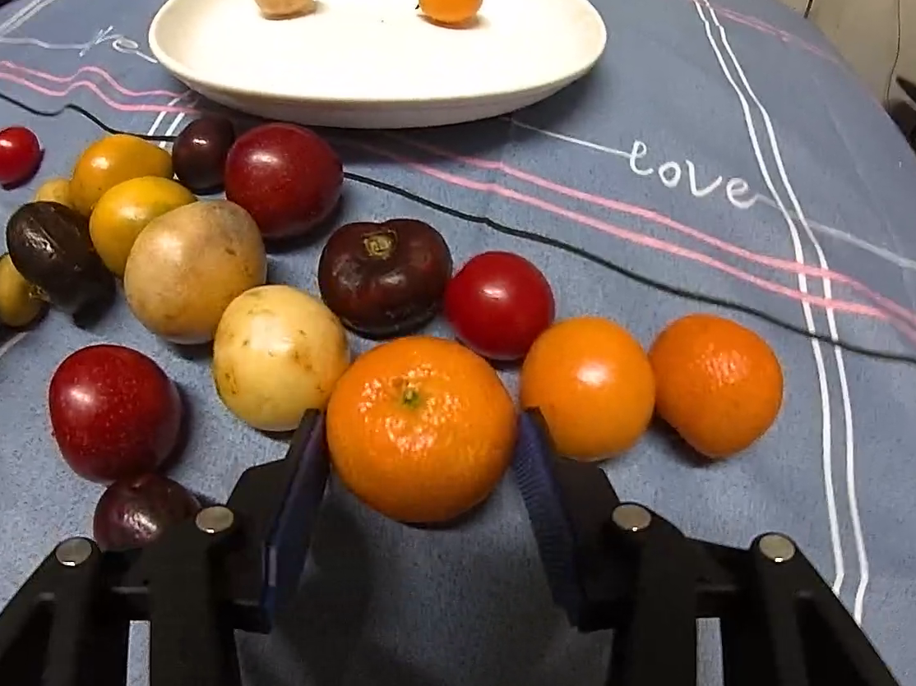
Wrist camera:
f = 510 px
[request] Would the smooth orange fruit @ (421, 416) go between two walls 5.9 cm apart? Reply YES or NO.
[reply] YES
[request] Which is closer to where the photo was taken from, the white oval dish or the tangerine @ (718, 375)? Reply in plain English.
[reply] In the comparison between the white oval dish and the tangerine @ (718, 375), the closer to the camera is the tangerine.
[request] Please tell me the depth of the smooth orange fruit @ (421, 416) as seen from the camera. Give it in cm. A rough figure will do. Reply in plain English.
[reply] In camera coordinates, the smooth orange fruit @ (421, 416) has a depth of 10 cm.
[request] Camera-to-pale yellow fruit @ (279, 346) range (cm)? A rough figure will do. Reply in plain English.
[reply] From the lens, the pale yellow fruit @ (279, 346) is about 12 cm away.
